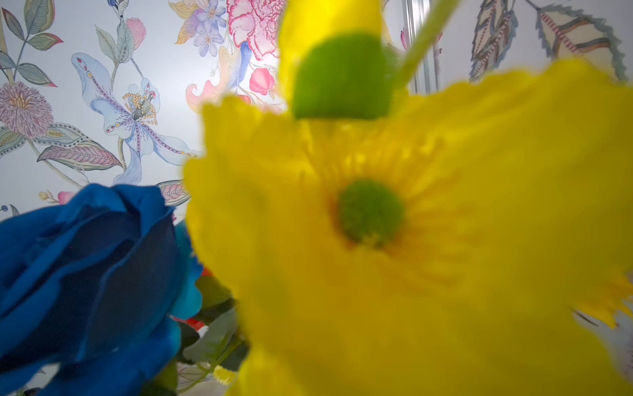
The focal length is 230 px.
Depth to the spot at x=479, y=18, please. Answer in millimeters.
Estimated at 304 millimeters.
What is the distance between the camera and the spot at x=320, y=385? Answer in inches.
I'd say 2.4 inches.
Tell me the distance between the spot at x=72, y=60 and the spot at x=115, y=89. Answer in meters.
That's roughly 0.082 meters.
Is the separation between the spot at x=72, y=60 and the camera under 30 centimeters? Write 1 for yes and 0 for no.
0
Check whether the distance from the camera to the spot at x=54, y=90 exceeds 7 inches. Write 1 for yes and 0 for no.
1
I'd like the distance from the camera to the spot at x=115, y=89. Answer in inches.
15.8 inches, roughly.
